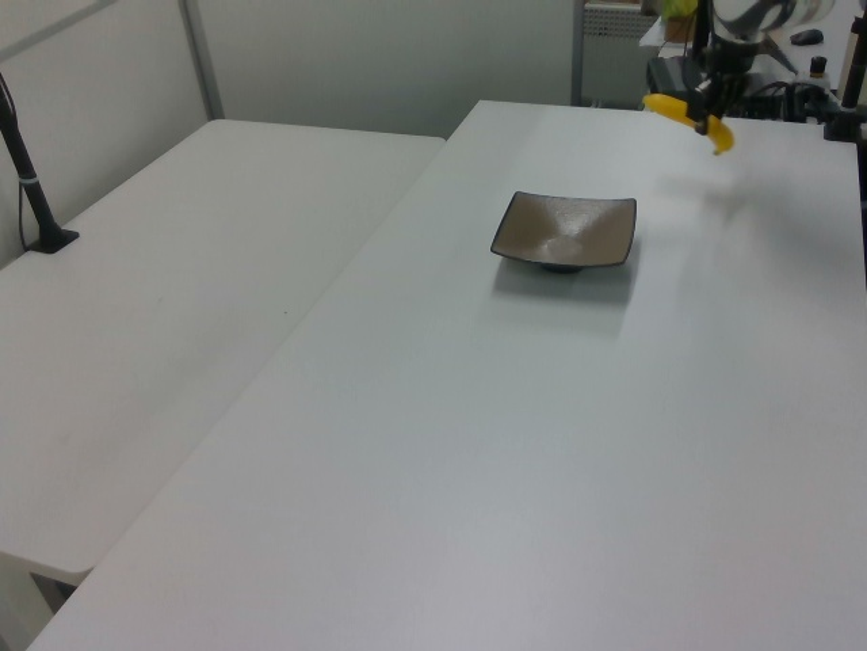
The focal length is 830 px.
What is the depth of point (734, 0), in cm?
115.1
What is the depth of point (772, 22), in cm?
117.1
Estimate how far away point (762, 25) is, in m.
1.17
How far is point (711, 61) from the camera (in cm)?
135.0
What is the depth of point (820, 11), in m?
1.19
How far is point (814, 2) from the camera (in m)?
1.17
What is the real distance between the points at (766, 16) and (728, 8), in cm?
5.3
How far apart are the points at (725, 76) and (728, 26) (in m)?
0.19
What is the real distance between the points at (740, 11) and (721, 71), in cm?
19.7
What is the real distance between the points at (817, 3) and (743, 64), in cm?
17.0
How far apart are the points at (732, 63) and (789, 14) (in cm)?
16.6
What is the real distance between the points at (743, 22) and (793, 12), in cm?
7.5
